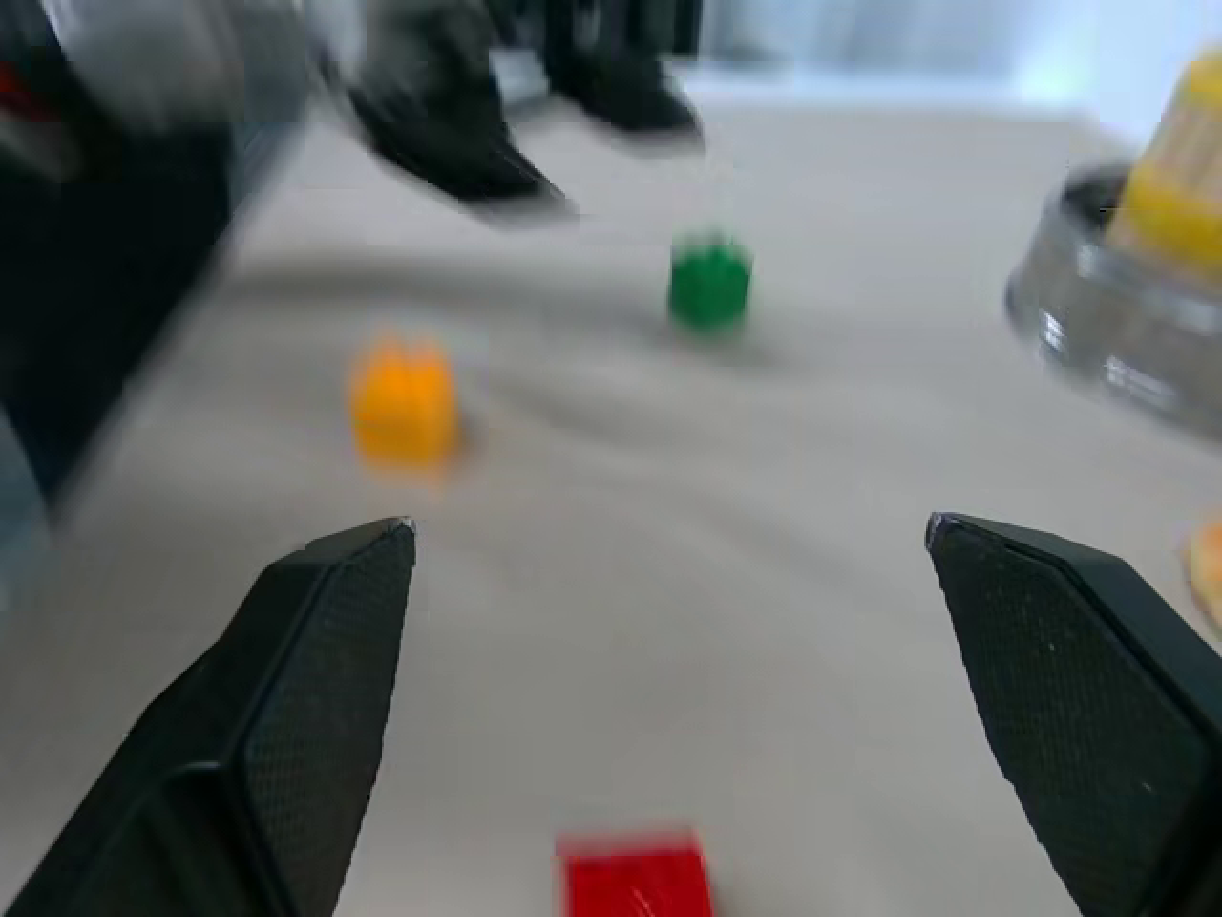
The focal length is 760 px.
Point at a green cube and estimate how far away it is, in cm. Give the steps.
Position in the image: (711, 268)
Opposite edges: (706, 331), (714, 238)
Size in pixels = sqrt((714 - 706)^2 + (331 - 238)^2) = 93 px
True size ≈ 4.8 cm
Depth = focal length * true size / size in pixels = 760 * 4.8 / 93 = 39.2 cm
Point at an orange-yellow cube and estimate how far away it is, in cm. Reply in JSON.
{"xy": [405, 402], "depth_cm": 28.0}
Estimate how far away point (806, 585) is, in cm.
25.9
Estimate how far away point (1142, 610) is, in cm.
6.9
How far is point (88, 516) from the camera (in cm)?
26.8
